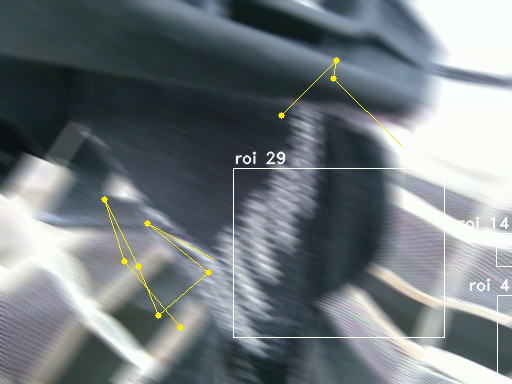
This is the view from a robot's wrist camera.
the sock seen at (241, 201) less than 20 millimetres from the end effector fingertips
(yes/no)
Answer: no
